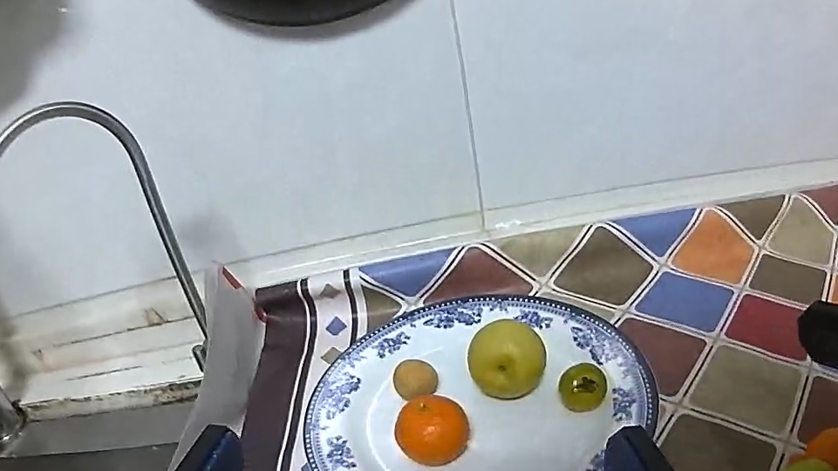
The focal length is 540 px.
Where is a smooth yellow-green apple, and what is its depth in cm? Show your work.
Location: (507, 358)
Opposite edges: (466, 359), (546, 359)
Apparent size = 546 − 466 = 80 px
Real size ≈ 4.9 cm
Depth = focal length × real size / apparent size = 540 × 4.9 / 80 = 33.1 cm
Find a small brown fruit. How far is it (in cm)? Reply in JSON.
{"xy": [413, 377], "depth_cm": 34.5}
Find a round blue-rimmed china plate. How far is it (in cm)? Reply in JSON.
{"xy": [344, 394], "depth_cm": 35.5}
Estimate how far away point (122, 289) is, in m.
0.45
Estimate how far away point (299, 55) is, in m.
0.37
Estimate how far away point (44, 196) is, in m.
0.39
